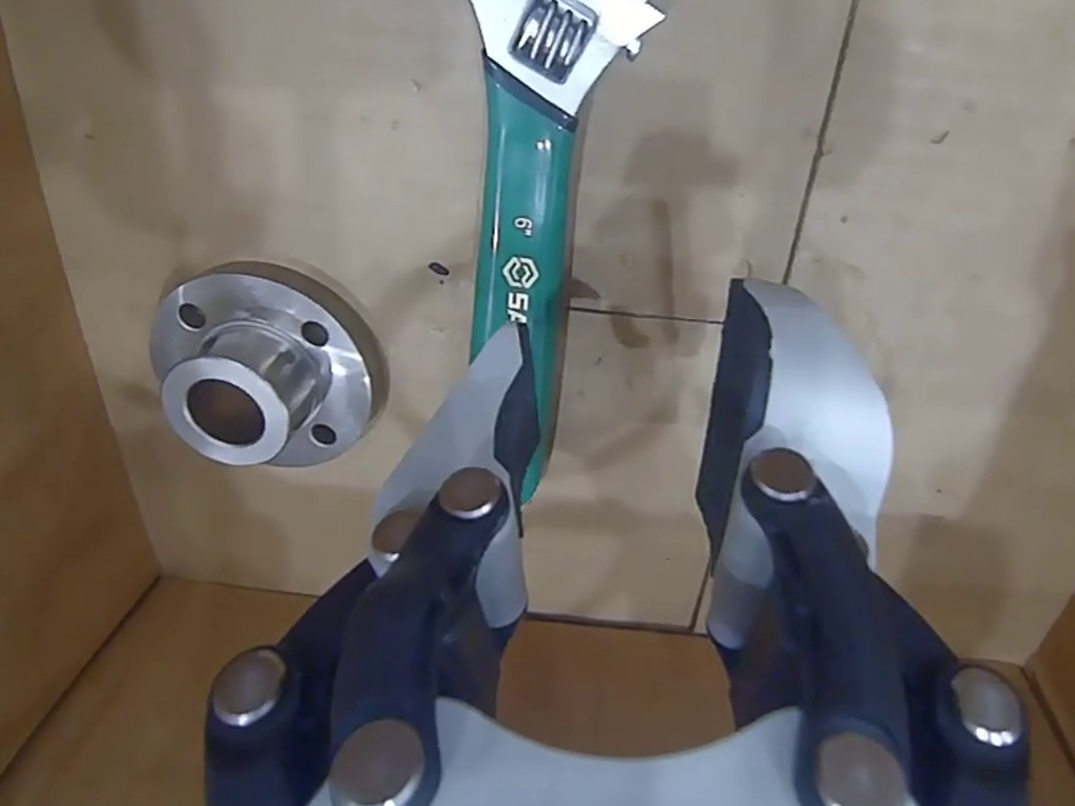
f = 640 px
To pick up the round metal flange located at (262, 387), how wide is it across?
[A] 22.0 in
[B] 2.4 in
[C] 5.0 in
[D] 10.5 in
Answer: B
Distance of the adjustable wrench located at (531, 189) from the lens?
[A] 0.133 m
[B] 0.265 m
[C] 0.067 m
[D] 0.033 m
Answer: A
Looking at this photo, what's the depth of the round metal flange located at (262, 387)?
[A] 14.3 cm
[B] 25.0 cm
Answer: A
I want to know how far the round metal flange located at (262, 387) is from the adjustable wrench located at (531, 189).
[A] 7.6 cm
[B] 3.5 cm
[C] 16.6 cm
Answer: A
